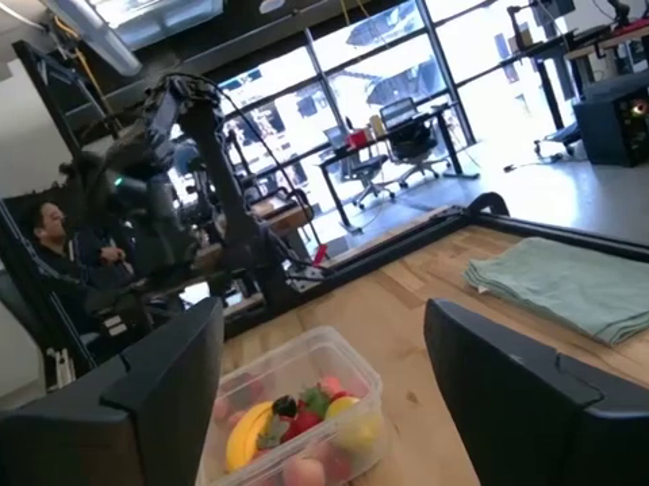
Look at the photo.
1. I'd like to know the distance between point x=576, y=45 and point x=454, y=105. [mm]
1258 mm
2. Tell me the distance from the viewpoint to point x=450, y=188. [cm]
386.0 cm
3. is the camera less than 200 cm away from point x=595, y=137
no
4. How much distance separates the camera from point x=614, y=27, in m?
2.908 m
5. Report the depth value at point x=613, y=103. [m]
3.031 m
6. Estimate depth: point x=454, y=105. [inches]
169.3 in
